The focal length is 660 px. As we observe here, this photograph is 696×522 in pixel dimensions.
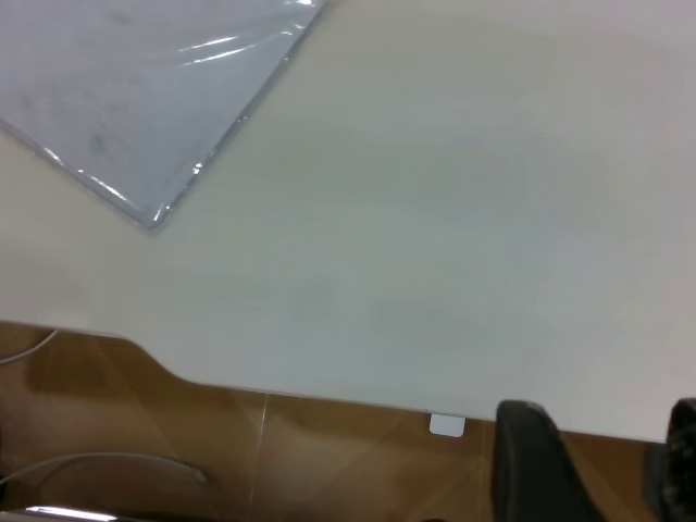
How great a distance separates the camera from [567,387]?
402 millimetres

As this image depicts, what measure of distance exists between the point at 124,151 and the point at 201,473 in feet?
2.87

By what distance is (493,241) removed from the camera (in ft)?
1.39

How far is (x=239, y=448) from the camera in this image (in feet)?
3.92

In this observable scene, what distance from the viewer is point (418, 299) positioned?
0.41m

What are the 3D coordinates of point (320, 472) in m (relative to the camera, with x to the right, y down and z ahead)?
(-0.039, 0.367, 1.183)

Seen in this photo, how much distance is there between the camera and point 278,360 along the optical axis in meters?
0.41

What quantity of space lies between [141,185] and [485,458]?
0.94 meters

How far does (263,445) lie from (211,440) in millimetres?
94

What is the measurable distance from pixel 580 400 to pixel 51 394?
106.9 centimetres

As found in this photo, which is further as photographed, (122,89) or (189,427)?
(189,427)

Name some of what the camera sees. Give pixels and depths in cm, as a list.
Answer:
- bag [143,98]: 44.6 cm

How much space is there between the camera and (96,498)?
1.18 metres

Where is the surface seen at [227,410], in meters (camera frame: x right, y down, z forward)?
(-0.208, 0.263, 1.208)

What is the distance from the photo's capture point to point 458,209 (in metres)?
0.43

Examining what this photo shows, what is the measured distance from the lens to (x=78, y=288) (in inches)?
16.45

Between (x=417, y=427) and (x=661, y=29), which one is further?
(x=417, y=427)
